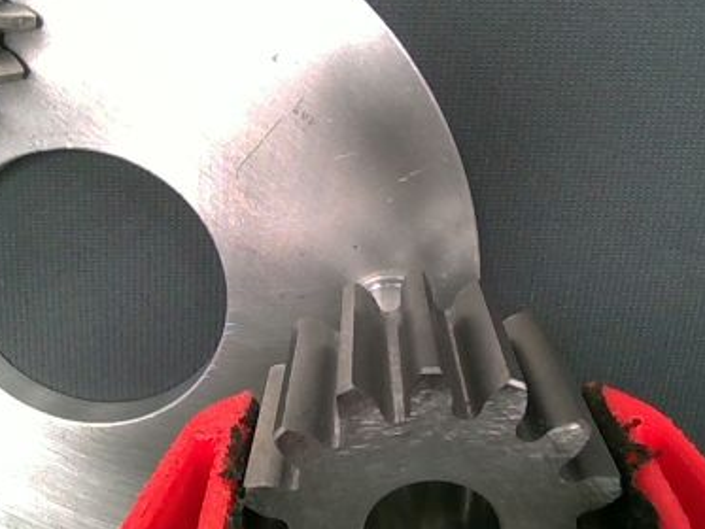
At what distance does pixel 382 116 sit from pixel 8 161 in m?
0.064

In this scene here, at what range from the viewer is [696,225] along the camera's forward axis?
130 mm

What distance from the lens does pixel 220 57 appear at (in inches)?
4.56

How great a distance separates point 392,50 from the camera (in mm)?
116

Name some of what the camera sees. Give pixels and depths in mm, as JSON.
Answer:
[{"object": "plate", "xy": [257, 155], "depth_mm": 121}]

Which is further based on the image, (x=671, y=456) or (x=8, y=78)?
(x=8, y=78)

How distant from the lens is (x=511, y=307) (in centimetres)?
13.4

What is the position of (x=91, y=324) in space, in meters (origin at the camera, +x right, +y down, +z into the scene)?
(-0.049, 0.011, 0.136)

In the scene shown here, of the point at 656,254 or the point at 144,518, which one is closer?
the point at 144,518

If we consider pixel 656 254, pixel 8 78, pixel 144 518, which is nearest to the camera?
pixel 144 518

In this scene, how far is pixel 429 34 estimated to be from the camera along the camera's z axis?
0.120 metres

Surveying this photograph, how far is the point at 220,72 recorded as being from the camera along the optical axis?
0.117 meters

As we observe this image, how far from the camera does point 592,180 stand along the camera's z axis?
5.02 inches

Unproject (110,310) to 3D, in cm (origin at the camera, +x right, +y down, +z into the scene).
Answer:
(-4.5, 0.9, 13.6)

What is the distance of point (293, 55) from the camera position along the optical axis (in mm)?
116

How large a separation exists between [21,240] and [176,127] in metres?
0.039
